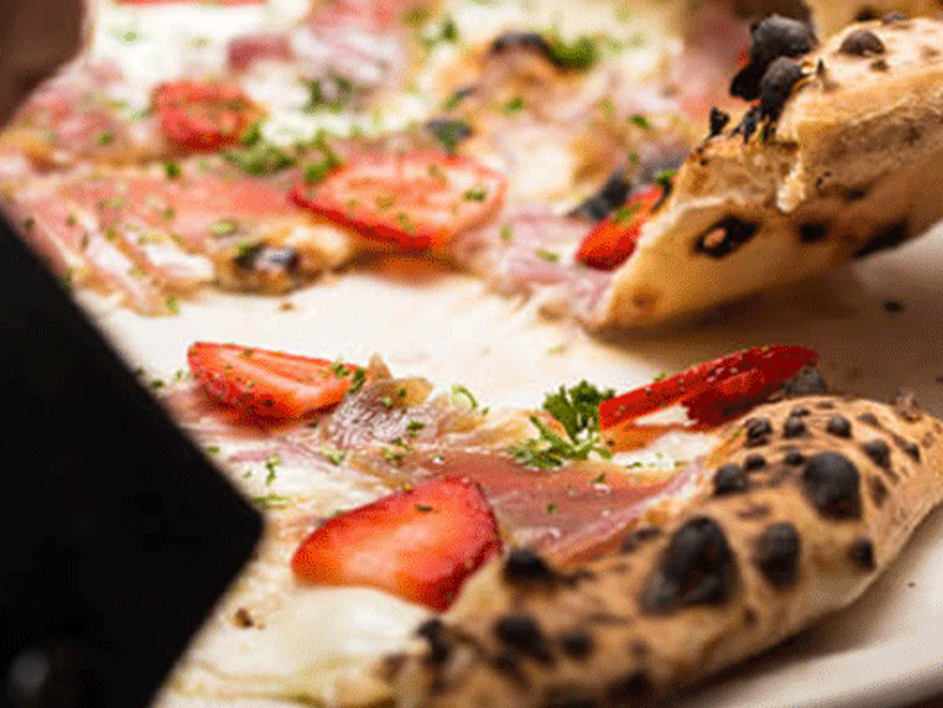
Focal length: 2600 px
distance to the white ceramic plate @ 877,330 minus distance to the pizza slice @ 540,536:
0.062 m
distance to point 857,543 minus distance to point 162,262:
-0.086 m
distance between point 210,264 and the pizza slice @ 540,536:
0.094 m
